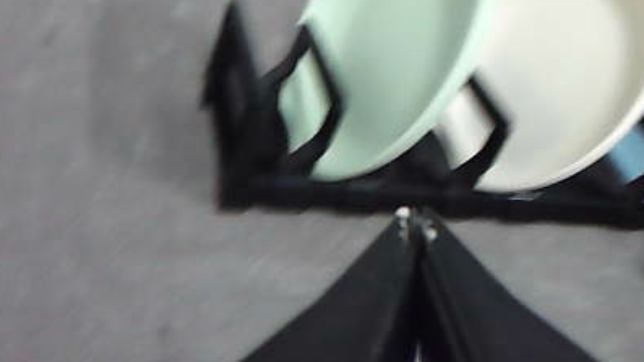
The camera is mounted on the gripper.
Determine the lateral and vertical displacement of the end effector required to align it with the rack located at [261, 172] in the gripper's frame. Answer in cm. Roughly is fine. Left 9 cm, down 13 cm
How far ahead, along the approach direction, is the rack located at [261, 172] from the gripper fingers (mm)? 281 mm
